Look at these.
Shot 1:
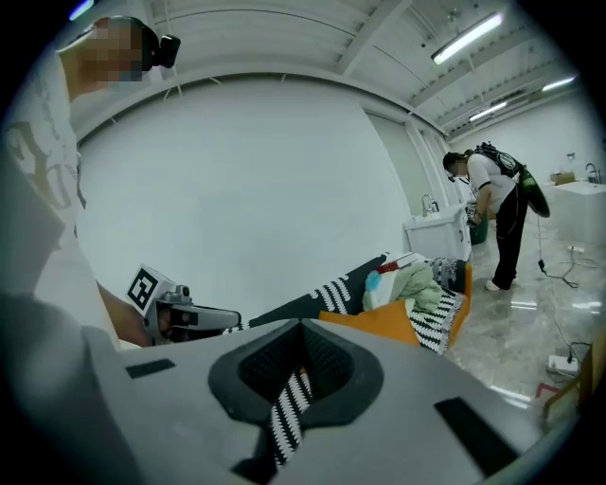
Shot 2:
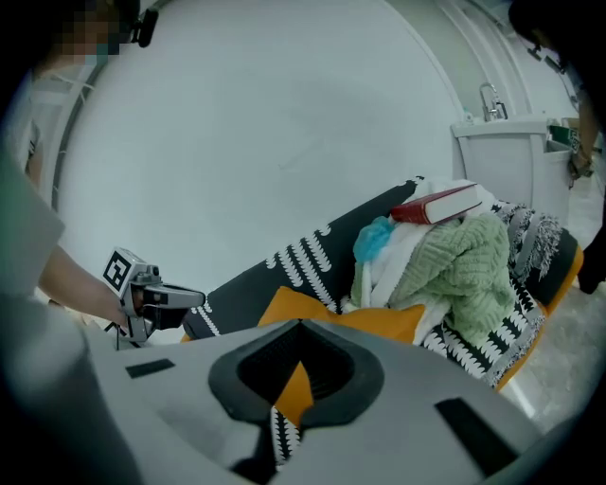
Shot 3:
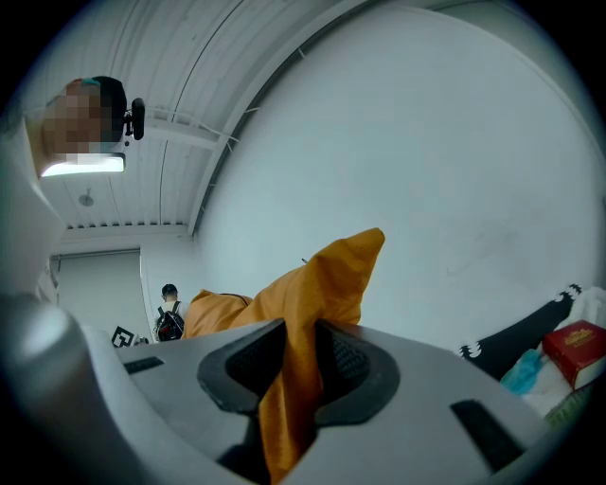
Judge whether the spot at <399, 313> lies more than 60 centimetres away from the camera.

no

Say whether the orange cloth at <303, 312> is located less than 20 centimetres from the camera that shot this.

yes

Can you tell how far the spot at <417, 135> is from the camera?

about 33.0 centimetres

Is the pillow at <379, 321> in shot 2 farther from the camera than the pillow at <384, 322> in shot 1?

no

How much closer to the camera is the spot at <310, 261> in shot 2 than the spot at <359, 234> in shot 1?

52.9 centimetres

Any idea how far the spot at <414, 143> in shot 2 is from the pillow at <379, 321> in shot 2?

about 73.1 centimetres

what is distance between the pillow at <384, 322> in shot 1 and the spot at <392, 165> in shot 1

about 160.4 centimetres

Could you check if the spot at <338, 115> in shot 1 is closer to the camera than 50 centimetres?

no

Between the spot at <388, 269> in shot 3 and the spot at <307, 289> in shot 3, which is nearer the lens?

the spot at <307, 289> in shot 3

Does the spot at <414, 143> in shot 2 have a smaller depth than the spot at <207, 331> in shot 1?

no

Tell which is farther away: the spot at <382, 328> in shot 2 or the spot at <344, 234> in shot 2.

the spot at <344, 234> in shot 2

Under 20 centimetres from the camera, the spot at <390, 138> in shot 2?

no

